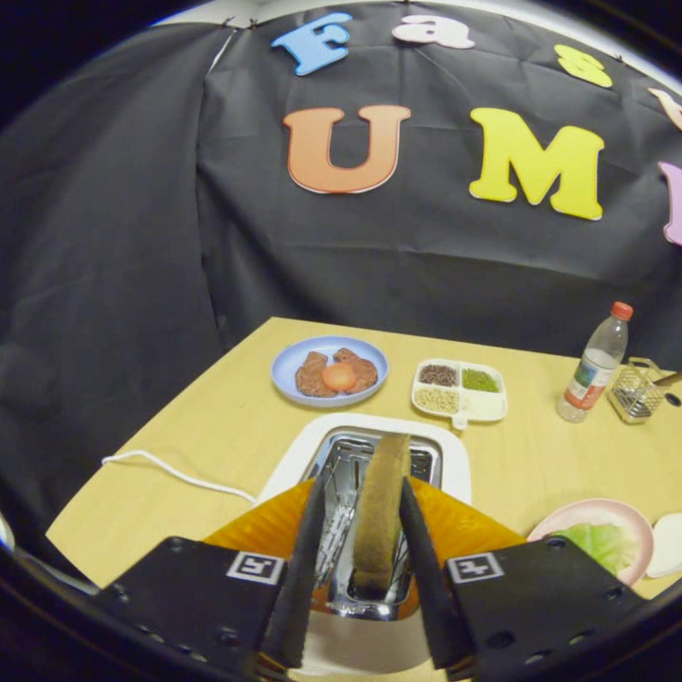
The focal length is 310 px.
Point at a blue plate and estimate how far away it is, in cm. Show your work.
Pixel: (324, 344)
Edge pixels: (271, 372), (387, 372)
Apparent size = 387 - 271 = 116 px
Actual size ≈ 20.0 cm
Depth = focal length × actual size / apparent size = 310 × 20.0 / 116 = 53.4 cm
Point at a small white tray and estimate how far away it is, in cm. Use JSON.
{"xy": [480, 403], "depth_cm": 44.9}
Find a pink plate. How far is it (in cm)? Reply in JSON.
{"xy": [598, 510], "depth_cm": 23.6}
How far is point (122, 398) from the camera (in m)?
0.582
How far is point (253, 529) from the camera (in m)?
0.085
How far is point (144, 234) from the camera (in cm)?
55.0
